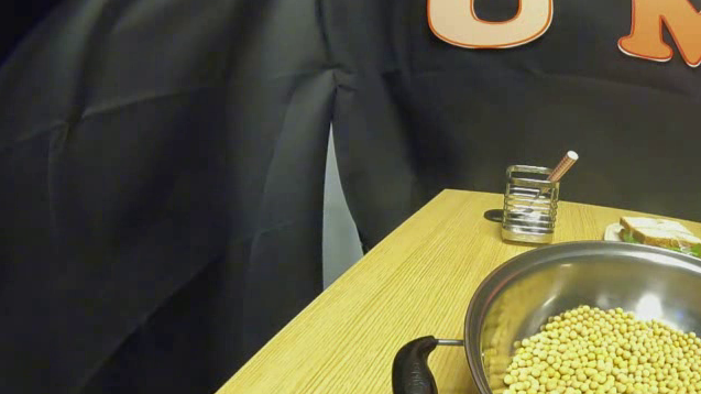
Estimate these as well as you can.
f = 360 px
Estimate the distance that separates the surface at (446, 350) and the surface at (385, 74). In millimeters, please. Leave out the unit.
=> 774
Estimate the distance that separates the surface at (451, 159) and the surface at (541, 385). In millimeters, please. Leave out the unit.
=> 698
Estimate the distance that separates the surface at (244, 232) and the surface at (663, 226). In millimeters, please. Leave out the unit.
=> 756
Would you say the surface at (244, 232) or the surface at (451, 159) is farther from the camera?
=> surface at (451, 159)
What distance separates the surface at (385, 74) from the camera in millimeters? Leave out the unit.
=> 845
